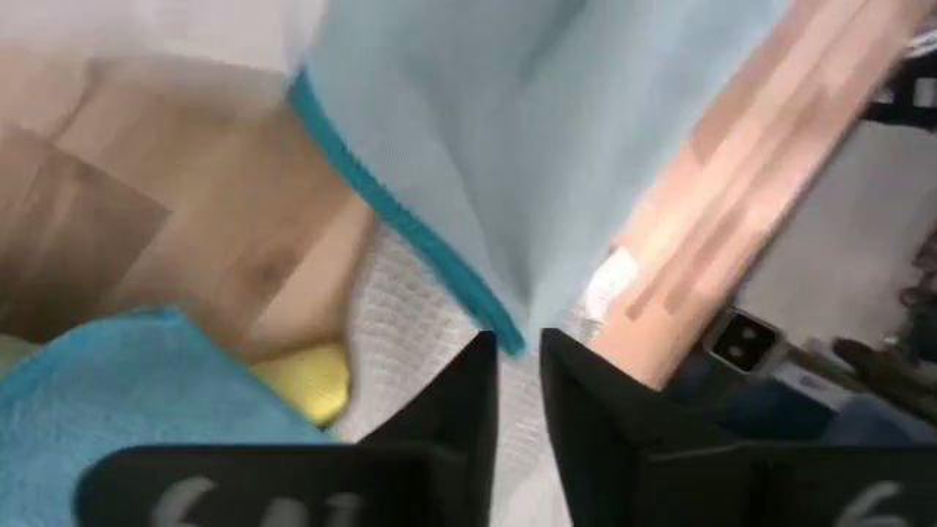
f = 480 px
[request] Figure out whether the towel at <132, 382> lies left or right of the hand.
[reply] Left
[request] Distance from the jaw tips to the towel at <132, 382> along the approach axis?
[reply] 13 mm
